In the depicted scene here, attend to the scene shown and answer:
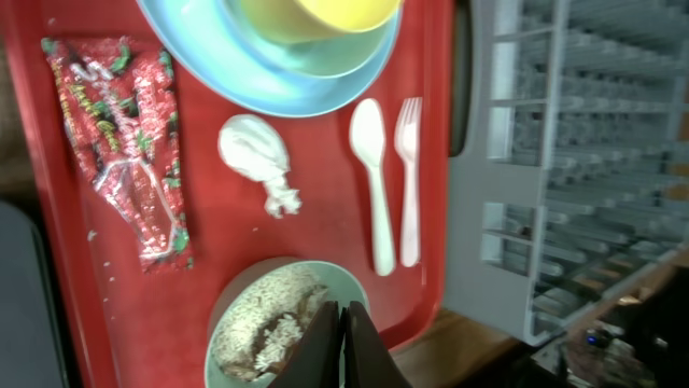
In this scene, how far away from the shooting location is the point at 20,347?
0.609 ft

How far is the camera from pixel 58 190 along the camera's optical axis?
181 mm

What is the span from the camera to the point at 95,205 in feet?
0.652

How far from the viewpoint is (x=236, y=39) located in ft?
0.718

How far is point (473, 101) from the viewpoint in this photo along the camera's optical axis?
1.045 ft

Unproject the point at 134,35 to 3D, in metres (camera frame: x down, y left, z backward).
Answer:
(-0.091, 0.120, -0.197)

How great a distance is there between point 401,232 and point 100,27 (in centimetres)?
26.8

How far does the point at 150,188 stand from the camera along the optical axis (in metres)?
0.210

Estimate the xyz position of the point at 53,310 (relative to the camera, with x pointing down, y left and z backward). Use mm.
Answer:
(63, 159, -188)

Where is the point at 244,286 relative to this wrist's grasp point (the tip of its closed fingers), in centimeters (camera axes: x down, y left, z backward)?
(2.7, 6.6, -13.7)

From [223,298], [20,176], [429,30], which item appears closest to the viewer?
[20,176]

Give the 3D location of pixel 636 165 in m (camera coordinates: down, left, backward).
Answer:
(-0.046, -0.454, -0.538)

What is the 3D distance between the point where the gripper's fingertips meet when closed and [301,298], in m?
0.193

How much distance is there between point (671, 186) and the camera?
58.1 cm

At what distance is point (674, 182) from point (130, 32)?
0.781 meters

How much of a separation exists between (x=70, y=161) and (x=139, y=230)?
52 millimetres

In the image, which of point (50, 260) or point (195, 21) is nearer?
point (50, 260)

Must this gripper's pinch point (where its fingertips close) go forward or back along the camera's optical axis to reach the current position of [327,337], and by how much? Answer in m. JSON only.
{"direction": "back", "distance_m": 0.024}

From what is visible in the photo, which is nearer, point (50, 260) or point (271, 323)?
point (50, 260)

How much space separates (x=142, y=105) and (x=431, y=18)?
24.3 centimetres

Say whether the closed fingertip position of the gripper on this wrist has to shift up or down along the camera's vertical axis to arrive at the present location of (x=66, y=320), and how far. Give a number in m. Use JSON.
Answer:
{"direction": "down", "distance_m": 0.035}

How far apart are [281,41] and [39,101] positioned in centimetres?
13.1

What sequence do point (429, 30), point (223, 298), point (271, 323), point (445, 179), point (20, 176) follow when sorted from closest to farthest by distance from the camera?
point (20, 176), point (223, 298), point (271, 323), point (429, 30), point (445, 179)

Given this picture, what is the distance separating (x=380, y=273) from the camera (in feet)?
1.053

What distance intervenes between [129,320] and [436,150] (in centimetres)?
27.9

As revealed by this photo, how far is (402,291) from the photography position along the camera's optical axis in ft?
1.146
